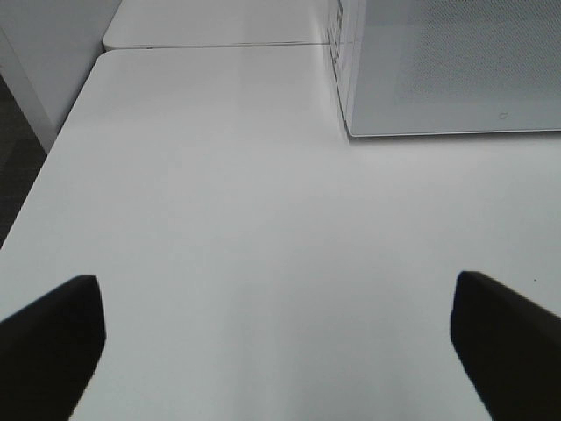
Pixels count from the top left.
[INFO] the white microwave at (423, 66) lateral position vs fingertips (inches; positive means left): -5.9
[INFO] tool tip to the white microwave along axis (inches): 13.6
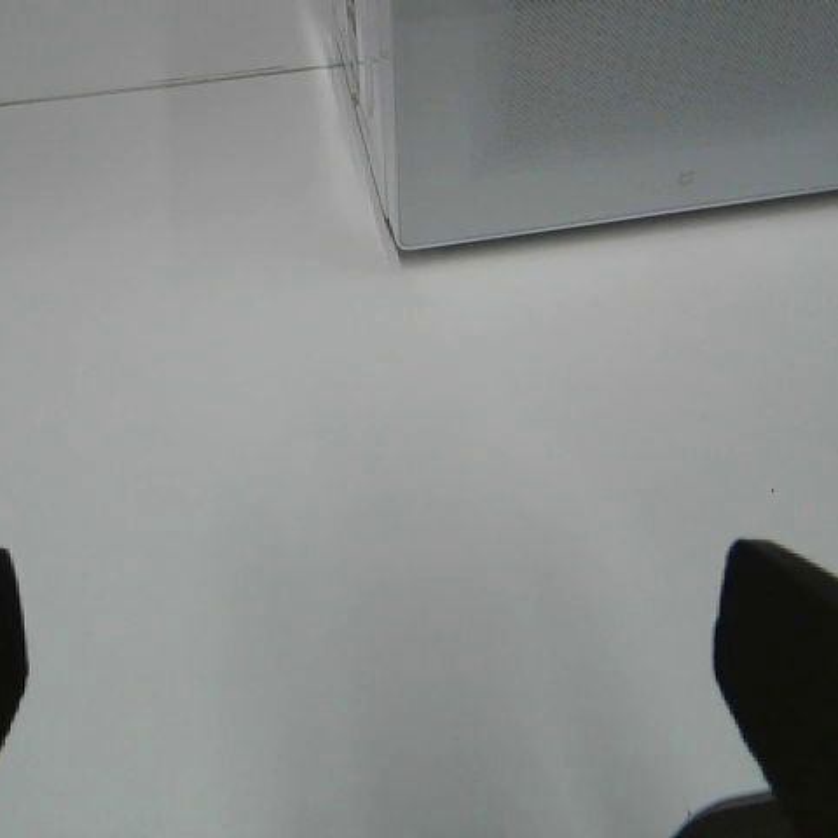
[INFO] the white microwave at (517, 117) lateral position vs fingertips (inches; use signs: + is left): -3.1
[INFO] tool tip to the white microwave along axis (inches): 14.1
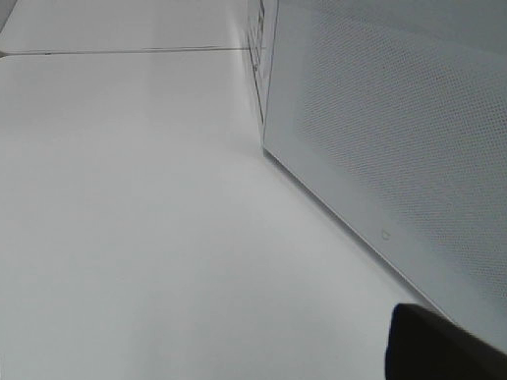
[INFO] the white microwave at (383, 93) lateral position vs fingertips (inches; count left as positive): -5.2
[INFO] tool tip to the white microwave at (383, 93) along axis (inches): 9.2
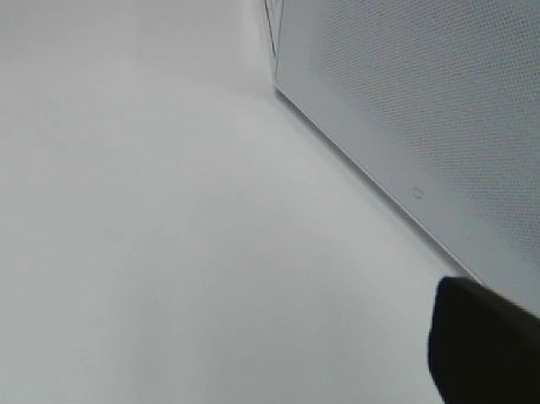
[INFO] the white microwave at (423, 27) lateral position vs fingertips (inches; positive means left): -5.2
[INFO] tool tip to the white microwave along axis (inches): 9.2
